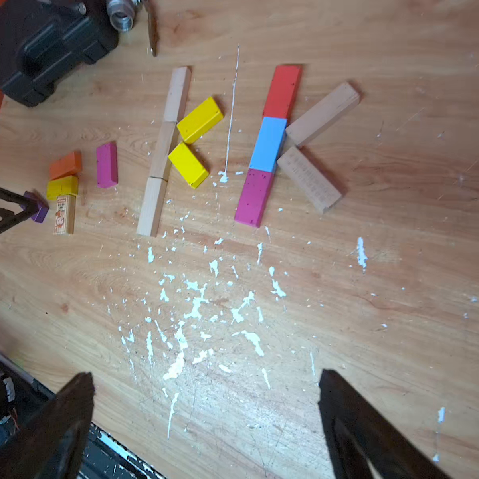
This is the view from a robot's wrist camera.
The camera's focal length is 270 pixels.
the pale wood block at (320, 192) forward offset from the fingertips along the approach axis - 21 centimeters.
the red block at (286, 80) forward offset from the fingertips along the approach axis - 30 centimeters.
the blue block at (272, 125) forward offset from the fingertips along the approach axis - 27 centimeters.
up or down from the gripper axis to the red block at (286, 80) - Up.
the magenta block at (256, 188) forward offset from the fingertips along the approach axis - 24 centimeters.
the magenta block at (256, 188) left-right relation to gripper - Right.
